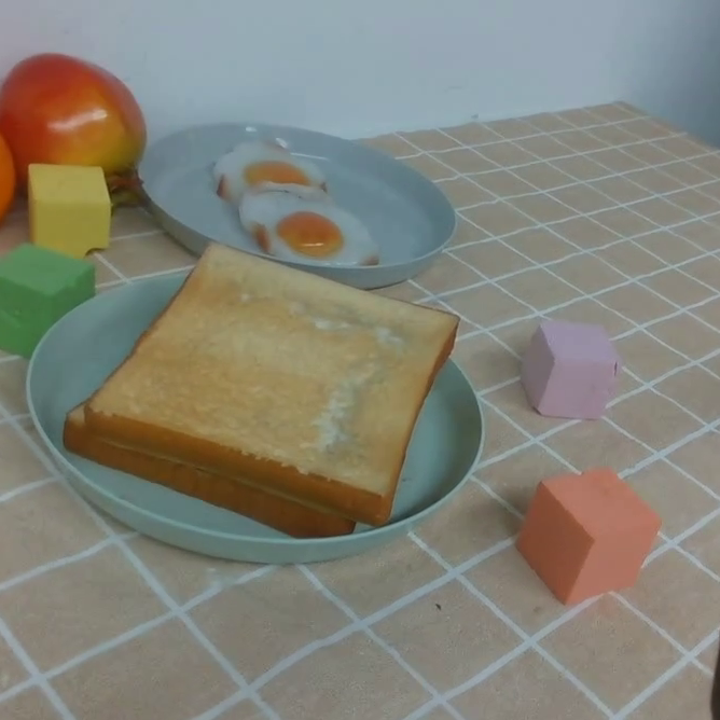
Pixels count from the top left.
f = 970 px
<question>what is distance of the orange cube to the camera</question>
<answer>0.346 meters</answer>
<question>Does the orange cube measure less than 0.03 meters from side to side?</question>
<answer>nope</answer>
